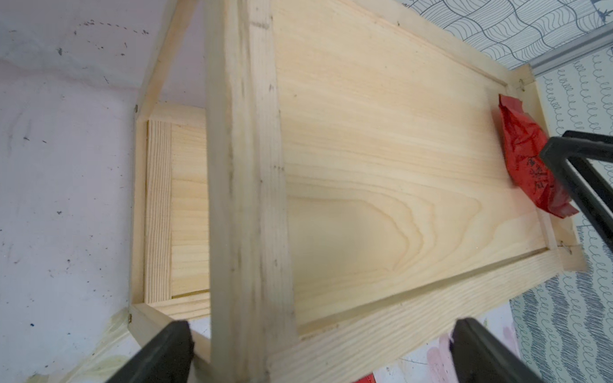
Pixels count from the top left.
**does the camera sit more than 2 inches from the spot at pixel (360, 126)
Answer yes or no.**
Yes

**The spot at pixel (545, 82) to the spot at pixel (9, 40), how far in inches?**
34.8 inches

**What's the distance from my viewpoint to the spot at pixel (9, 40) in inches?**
9.5 inches

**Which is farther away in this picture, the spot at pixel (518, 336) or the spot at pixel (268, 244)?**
The spot at pixel (518, 336)

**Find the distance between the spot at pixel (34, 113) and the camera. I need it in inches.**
9.6 inches

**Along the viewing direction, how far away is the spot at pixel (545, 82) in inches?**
24.9 inches

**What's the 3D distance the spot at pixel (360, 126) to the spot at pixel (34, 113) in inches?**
10.4 inches

